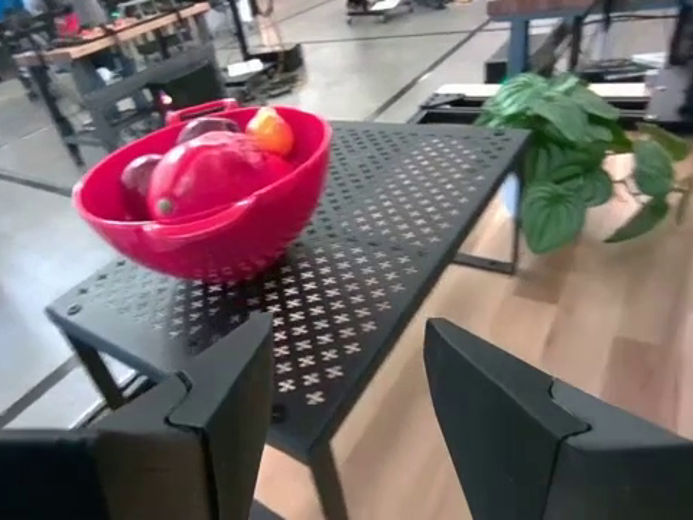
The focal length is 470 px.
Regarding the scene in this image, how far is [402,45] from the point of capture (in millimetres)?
5066

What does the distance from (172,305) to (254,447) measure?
21.5 centimetres

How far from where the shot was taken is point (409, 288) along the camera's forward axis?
25.6 cm

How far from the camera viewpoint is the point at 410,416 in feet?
1.15

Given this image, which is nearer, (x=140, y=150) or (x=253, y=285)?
(x=253, y=285)

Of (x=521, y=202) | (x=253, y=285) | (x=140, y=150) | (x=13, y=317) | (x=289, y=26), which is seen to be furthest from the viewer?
(x=289, y=26)

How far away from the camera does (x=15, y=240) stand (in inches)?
105.92

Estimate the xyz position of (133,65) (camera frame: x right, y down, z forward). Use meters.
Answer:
(-1.633, -1.491, 3.463)

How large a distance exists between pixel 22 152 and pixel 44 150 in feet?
0.90

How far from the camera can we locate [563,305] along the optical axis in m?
0.42

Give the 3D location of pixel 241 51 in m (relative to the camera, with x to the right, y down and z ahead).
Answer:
(-1.149, -2.283, 5.046)

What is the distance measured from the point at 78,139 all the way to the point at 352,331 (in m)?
3.97

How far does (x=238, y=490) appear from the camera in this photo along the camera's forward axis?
7.4 centimetres

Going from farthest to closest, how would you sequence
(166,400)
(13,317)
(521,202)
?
(13,317) > (521,202) > (166,400)

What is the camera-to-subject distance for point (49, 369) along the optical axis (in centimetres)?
169.8

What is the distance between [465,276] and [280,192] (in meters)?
0.29

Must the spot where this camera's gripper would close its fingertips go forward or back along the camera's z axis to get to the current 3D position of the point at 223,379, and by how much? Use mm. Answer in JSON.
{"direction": "back", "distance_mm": 37}

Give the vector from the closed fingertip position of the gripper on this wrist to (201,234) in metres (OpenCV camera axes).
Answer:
(-0.067, -0.031, 0.096)

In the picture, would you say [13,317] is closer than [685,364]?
No

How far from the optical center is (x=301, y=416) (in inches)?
7.86

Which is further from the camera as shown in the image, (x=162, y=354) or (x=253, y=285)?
(x=253, y=285)

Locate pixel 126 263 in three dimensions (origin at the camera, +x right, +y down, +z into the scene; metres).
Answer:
(-0.159, 0.003, 0.327)

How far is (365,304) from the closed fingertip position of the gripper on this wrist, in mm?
142

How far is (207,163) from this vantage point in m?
0.22

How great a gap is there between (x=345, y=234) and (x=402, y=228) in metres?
0.04

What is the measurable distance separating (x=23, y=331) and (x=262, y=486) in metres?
2.09

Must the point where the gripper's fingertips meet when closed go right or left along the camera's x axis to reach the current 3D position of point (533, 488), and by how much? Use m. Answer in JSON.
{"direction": "right", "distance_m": 0.024}
